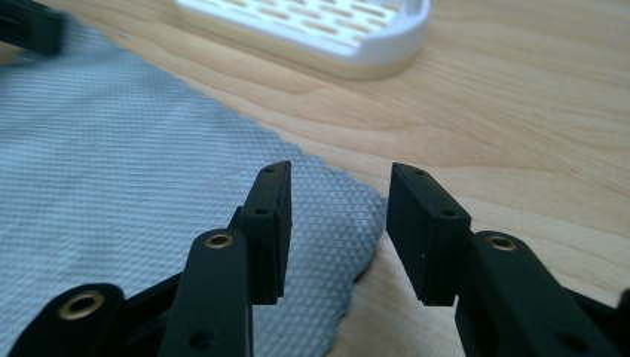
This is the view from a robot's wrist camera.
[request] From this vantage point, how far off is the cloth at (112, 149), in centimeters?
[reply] 14.8cm.
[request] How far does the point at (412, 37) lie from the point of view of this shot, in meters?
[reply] 0.158m.
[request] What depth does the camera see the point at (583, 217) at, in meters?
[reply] 0.121m.
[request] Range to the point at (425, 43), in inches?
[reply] 7.3in.
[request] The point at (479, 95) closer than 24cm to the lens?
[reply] Yes.
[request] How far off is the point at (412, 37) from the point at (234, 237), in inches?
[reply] 5.4in.
